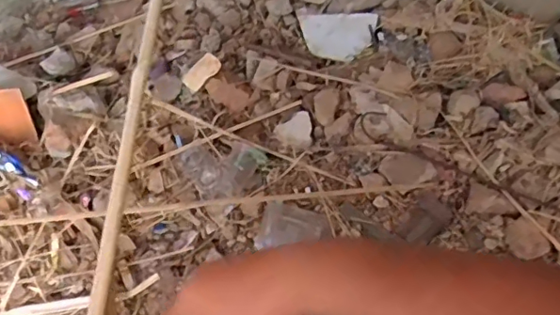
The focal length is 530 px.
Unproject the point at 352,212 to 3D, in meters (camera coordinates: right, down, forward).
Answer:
(0.122, 0.094, 0.891)

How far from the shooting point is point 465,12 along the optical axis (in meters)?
1.088

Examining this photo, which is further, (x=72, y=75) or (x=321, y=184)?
(x=72, y=75)

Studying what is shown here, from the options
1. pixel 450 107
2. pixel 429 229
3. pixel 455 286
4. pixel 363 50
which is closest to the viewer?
pixel 455 286

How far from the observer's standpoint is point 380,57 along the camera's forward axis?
106.1cm

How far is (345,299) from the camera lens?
1.098ft

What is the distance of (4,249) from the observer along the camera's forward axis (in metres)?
0.886

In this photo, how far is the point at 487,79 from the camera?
3.229 feet

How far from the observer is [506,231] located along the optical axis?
81.5 centimetres

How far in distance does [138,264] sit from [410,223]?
454 millimetres

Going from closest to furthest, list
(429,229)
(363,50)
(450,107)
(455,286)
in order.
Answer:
1. (455,286)
2. (429,229)
3. (450,107)
4. (363,50)

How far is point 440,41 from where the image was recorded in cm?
107.3

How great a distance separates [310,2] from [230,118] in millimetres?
362

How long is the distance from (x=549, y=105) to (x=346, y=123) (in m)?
0.347

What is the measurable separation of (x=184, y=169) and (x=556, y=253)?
623 mm

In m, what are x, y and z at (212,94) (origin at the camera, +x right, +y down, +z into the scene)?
(-0.129, -0.120, 1.007)

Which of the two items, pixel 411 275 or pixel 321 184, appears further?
pixel 321 184

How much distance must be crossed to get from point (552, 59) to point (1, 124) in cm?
102.8

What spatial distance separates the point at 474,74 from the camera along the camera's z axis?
0.994 meters

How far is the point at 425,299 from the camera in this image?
310 mm

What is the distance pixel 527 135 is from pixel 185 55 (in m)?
0.674

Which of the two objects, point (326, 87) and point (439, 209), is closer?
point (439, 209)

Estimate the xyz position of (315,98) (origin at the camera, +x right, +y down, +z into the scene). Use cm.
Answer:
(6.7, -11.1, 98.7)
